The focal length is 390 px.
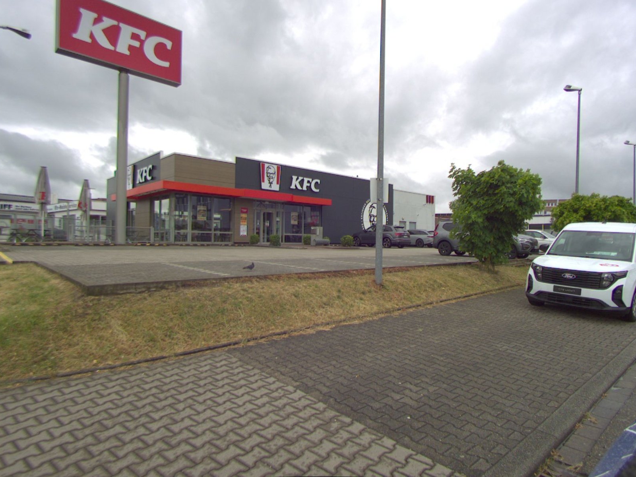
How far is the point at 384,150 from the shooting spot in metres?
8.05

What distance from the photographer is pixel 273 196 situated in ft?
88.3

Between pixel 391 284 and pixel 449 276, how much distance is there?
252 cm

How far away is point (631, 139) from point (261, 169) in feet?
83.2

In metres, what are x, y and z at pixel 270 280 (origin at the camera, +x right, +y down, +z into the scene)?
(-0.83, 0.69, 6.87)

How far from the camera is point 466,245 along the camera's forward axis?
37.1ft

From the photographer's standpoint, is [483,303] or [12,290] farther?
[483,303]

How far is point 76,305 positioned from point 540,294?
7.79 meters

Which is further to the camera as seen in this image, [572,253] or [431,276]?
[431,276]

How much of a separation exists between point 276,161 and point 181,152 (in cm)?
695

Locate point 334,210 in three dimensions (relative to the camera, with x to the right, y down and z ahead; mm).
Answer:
(1314, -2170, 32062)

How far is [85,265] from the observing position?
8801 millimetres

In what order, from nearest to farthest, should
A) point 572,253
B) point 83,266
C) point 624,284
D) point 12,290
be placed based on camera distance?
point 12,290
point 624,284
point 572,253
point 83,266

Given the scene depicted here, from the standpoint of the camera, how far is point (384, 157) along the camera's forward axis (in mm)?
8064

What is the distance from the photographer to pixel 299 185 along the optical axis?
29.5 metres

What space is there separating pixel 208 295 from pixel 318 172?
25.9 meters

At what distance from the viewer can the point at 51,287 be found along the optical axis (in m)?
5.63

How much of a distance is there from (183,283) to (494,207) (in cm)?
823

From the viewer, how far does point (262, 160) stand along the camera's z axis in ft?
89.5

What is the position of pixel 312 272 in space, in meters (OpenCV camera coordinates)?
(-0.11, 0.64, 7.67)

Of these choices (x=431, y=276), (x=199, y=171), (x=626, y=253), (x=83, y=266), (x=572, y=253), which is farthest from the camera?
(x=199, y=171)

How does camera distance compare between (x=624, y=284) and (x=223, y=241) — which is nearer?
(x=624, y=284)

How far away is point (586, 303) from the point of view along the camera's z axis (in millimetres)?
7012
